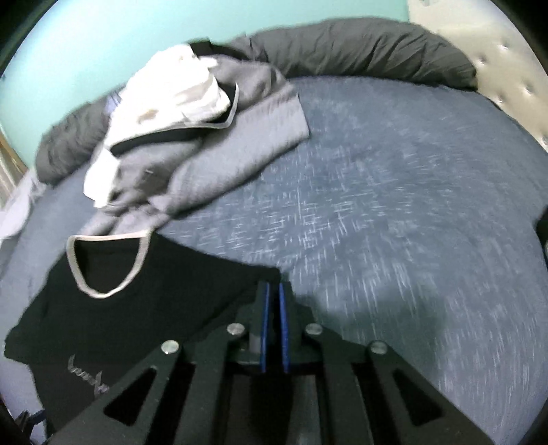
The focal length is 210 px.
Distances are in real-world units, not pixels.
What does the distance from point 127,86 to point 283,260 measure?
1.735ft

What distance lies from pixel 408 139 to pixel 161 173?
325 millimetres

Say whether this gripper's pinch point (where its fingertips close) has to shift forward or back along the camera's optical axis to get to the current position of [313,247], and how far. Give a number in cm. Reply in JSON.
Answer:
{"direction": "forward", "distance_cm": 4.1}

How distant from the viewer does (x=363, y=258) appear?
6.10 inches

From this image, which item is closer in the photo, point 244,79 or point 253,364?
point 253,364

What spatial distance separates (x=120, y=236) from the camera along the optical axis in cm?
20.0

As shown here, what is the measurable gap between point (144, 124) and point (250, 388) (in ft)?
1.140

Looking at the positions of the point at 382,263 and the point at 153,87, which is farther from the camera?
the point at 153,87

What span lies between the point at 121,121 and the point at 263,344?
397 mm

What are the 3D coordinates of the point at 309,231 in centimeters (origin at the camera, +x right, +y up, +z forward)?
(3.1, 0.3, 18.0)

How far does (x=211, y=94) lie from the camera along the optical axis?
28.0 centimetres

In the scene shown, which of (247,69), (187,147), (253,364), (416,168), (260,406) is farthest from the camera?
(247,69)

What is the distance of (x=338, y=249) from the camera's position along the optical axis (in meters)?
0.164

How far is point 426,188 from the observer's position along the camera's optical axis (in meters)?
0.179

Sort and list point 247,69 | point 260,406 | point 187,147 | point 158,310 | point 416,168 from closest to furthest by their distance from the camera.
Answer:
point 260,406 → point 158,310 → point 416,168 → point 187,147 → point 247,69

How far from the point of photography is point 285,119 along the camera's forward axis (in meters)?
0.284

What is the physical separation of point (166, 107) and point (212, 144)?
10.5cm

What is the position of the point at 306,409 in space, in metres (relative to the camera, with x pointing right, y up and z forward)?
(0.020, -0.107, 0.095)

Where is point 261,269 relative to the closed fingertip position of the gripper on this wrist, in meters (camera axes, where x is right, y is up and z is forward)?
(-0.010, 0.010, 0.030)

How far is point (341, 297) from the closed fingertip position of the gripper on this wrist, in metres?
0.050

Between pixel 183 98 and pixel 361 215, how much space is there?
310mm

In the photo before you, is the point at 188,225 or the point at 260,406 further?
the point at 188,225

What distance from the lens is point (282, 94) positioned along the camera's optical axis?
0.326m

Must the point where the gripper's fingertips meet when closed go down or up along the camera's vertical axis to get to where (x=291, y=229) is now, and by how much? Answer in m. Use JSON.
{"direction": "up", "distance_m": 0.041}

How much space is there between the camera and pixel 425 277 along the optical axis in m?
0.133

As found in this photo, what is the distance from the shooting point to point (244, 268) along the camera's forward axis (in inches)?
6.32

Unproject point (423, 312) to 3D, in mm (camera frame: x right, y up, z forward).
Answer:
(110, -57, 119)
